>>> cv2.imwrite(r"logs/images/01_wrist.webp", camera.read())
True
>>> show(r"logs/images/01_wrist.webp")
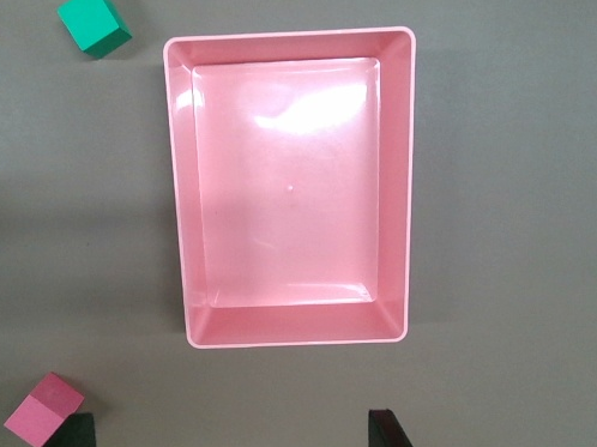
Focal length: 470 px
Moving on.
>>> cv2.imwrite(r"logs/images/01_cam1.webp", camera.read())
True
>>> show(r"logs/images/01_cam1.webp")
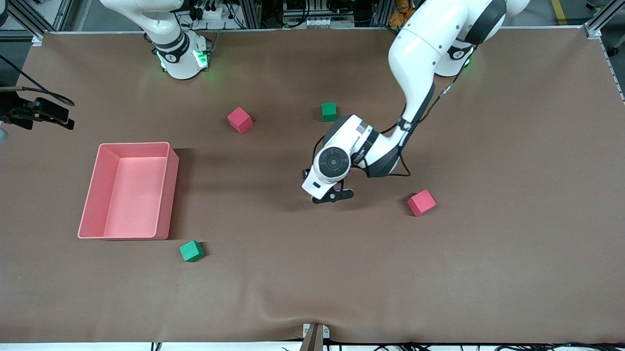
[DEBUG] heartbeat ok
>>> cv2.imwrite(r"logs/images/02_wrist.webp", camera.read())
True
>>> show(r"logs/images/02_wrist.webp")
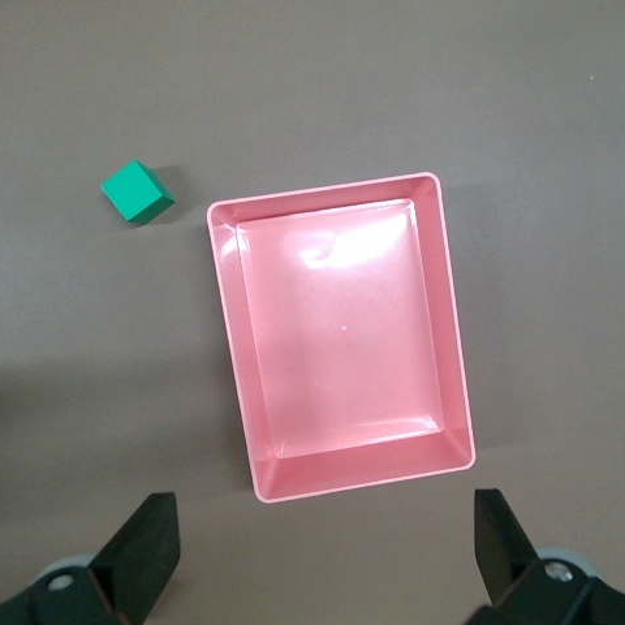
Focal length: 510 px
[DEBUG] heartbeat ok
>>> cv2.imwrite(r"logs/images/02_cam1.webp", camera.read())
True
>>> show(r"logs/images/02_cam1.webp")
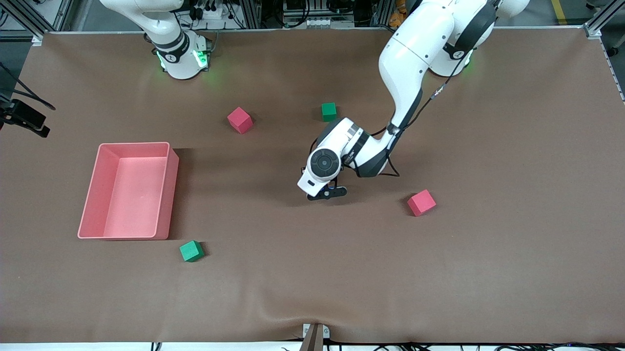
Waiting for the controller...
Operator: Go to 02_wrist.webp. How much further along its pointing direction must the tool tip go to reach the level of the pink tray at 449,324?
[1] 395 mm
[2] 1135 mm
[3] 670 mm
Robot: [1] 395 mm
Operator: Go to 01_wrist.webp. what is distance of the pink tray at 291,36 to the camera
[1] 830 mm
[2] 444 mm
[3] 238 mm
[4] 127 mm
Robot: [2] 444 mm
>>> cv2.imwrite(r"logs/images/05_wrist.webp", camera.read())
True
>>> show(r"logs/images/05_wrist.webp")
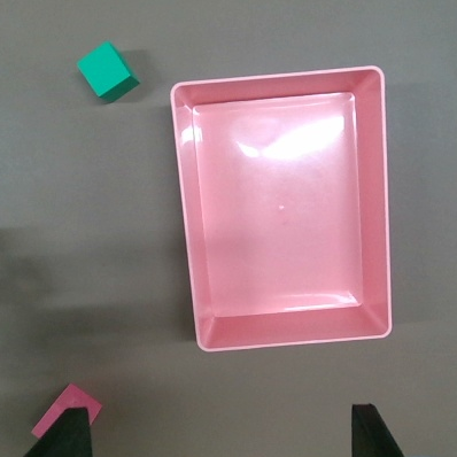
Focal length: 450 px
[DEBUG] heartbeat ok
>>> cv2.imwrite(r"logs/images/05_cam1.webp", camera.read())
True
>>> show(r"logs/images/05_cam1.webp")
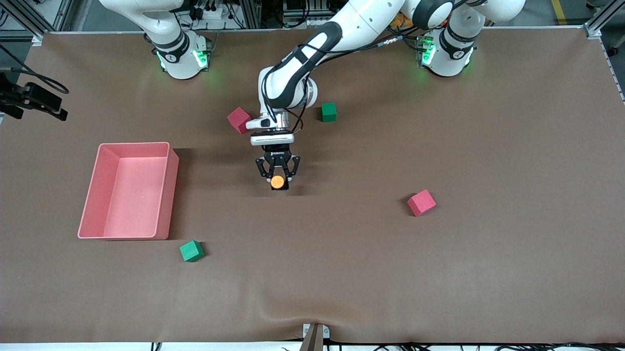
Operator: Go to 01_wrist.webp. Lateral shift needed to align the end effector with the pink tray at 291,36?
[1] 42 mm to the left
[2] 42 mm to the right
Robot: [2] 42 mm to the right
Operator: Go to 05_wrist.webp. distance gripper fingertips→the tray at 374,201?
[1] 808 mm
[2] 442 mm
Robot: [2] 442 mm
